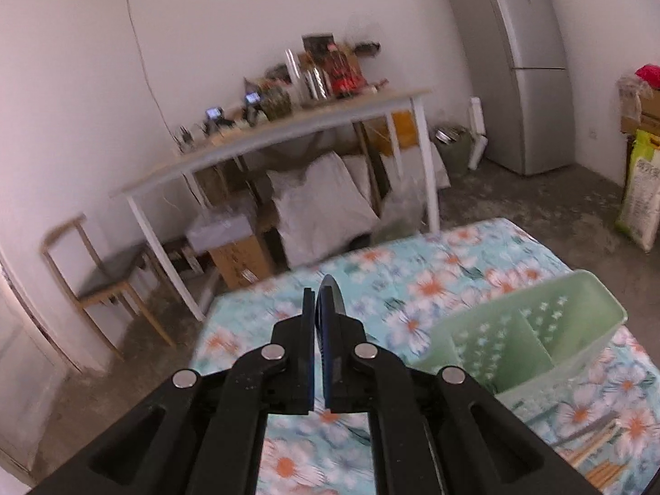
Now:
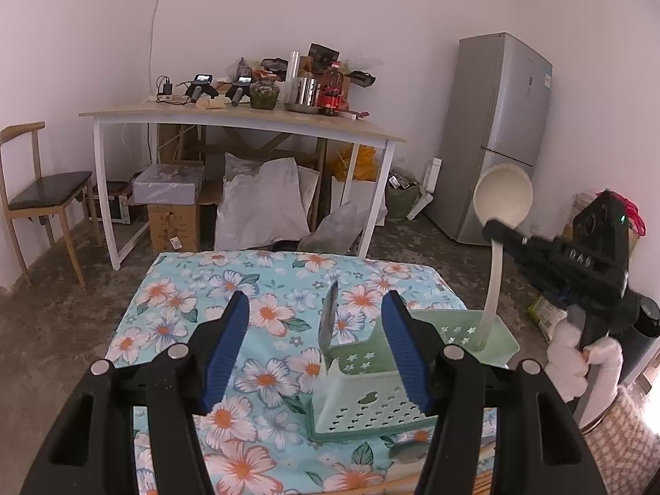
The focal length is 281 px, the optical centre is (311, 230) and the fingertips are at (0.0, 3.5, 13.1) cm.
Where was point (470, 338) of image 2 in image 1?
[562, 310]
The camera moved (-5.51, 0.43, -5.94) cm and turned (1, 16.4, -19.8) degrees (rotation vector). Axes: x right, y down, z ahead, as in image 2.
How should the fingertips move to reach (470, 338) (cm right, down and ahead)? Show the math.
Match in image 1: (562, 310)
Lens distortion: too large to triangulate
Depth by eye ≈ 24.3 cm
Right of the camera ≈ 16.6 cm
Down from the camera ≈ 11.3 cm
From the fingertips = (right, down, depth) - fingertips = (16.6, 11.3, 24.3) - (0.0, 3.5, 13.1) = (16.6, 7.8, 11.2) cm
Is that point where the fingertips would close? no
